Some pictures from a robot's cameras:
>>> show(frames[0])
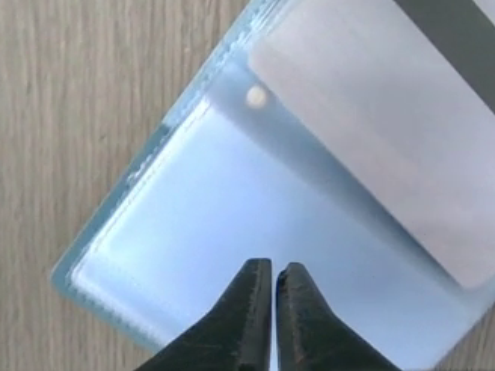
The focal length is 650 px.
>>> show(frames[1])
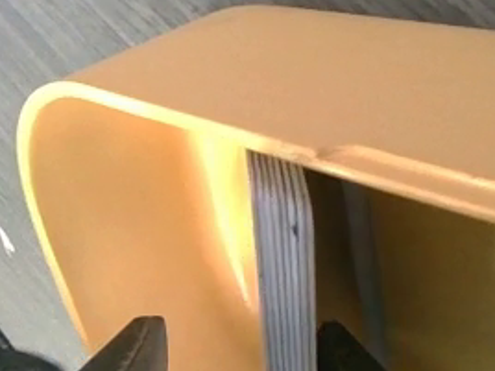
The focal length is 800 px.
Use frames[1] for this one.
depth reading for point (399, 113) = 9 cm
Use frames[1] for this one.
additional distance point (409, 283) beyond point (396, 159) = 6 cm
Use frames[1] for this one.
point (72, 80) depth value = 11 cm
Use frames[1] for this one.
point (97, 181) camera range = 15 cm
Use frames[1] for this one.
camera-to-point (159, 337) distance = 13 cm
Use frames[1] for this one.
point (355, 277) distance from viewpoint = 14 cm
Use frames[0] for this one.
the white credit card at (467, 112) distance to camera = 15 cm
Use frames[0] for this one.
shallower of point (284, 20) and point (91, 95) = point (284, 20)
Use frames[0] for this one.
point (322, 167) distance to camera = 16 cm
